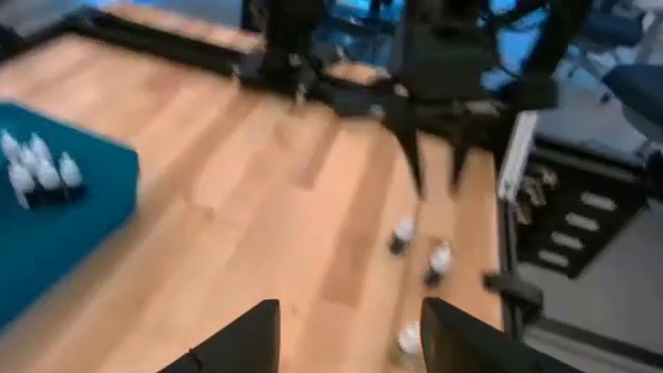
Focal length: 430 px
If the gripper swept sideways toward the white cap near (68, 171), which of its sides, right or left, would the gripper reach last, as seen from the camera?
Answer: left
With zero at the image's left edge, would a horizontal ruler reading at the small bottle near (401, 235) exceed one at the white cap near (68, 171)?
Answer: yes
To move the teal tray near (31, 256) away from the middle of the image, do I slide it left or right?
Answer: left
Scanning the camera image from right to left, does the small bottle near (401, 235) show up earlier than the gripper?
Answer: yes
